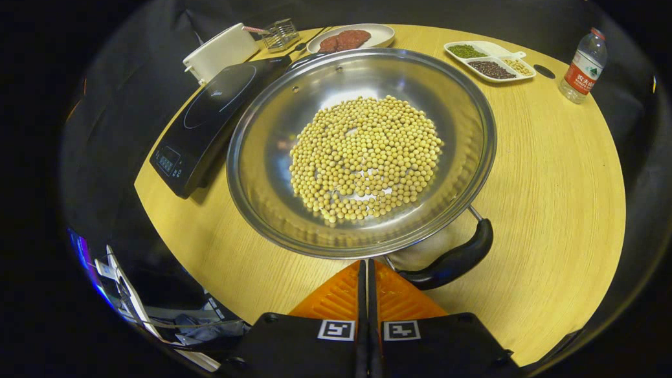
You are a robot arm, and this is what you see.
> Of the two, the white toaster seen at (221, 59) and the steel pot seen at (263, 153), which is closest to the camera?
the steel pot
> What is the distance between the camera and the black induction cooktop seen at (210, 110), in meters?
approximately 0.328 meters
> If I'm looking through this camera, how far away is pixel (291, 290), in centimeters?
approximately 20.3 centimeters
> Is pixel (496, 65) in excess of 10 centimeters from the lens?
yes
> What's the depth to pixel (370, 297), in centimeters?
approximately 9.4 centimeters
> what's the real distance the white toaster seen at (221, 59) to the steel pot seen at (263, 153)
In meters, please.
approximately 0.518 meters
